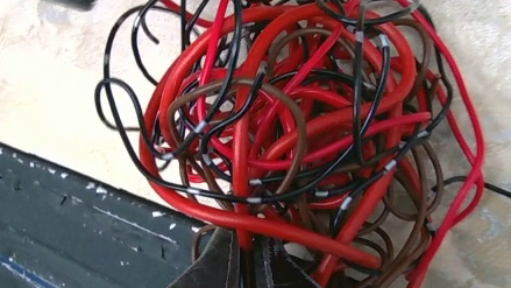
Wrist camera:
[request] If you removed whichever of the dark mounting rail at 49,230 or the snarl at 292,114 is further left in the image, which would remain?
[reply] the snarl
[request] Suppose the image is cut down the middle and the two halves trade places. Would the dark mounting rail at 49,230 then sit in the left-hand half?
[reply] no
